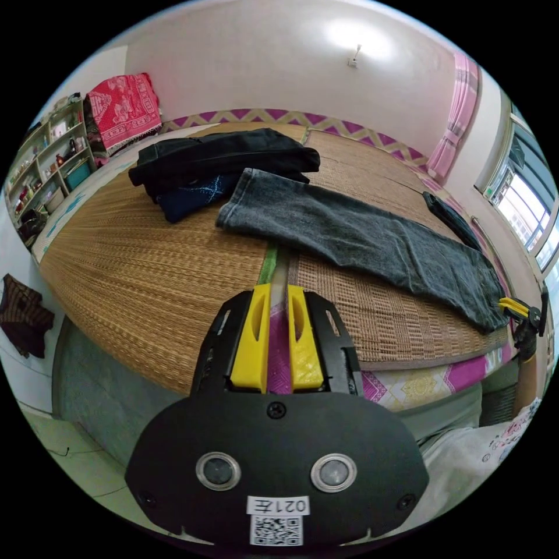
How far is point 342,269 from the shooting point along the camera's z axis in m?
0.27

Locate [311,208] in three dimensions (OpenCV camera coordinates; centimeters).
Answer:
(5.8, -15.3, 31.4)

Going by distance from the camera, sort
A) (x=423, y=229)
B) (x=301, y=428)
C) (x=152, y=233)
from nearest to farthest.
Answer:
(x=301, y=428)
(x=152, y=233)
(x=423, y=229)

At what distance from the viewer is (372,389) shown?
0.562 feet

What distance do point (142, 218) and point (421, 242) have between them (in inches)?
27.14

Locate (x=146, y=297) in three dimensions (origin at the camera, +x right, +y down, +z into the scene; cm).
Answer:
(-19.2, 1.9, 18.4)

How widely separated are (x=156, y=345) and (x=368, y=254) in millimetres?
343

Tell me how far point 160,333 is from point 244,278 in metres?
0.13

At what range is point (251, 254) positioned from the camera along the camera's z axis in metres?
0.24

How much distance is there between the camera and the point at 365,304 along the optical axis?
0.23 m

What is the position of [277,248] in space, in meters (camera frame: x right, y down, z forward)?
(-0.009, -0.056, 0.260)

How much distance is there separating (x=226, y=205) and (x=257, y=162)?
138 mm

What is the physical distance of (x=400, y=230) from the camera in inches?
13.23

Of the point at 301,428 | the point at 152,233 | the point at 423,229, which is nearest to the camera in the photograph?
the point at 301,428

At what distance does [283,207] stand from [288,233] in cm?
9.1

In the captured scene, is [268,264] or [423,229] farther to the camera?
[423,229]

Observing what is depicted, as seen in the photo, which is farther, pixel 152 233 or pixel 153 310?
pixel 152 233

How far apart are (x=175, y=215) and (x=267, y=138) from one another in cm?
28.4

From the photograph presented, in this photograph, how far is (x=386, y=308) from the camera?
0.23 meters

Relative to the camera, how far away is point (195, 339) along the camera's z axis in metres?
0.17

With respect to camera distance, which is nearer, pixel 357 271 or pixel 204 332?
pixel 204 332

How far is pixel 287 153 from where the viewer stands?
1.016ft

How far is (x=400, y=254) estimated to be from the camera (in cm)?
28.3
